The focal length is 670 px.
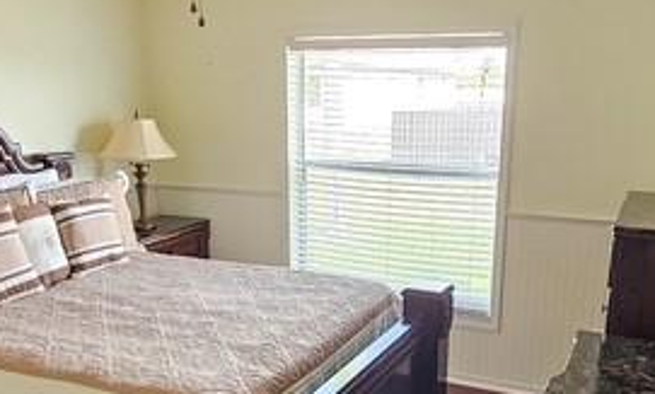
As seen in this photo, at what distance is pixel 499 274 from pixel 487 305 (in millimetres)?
214

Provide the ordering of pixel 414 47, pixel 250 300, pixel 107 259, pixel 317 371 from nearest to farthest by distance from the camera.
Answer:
pixel 317 371, pixel 250 300, pixel 107 259, pixel 414 47

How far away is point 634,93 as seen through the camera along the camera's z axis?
11.0 feet

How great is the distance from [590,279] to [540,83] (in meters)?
1.04

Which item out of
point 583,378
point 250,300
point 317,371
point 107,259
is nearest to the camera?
point 583,378

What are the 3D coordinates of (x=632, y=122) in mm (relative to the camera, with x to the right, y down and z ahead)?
(1474, -347, 3372)

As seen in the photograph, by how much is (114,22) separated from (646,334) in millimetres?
3445

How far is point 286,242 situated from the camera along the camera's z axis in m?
4.23

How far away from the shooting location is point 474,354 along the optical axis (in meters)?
3.79

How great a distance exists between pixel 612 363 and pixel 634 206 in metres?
1.03

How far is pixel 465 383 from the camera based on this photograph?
381 cm

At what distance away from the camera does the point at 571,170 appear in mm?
3508

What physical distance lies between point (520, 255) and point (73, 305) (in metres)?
2.32

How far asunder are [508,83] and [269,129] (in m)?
1.43

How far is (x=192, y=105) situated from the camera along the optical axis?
4.33 metres

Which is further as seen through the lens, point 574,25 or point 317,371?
point 574,25

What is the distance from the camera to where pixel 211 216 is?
14.4 ft

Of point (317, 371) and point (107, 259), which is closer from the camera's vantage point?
point (317, 371)

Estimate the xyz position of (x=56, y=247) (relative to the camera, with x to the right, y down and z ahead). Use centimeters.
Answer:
(-122, 23, 292)

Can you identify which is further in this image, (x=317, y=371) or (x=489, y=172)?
(x=489, y=172)

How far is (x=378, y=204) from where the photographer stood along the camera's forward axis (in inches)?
159

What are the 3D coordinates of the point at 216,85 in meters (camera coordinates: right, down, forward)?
(-0.71, -0.68, 4.24)

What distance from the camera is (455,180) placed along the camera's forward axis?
3.80 metres
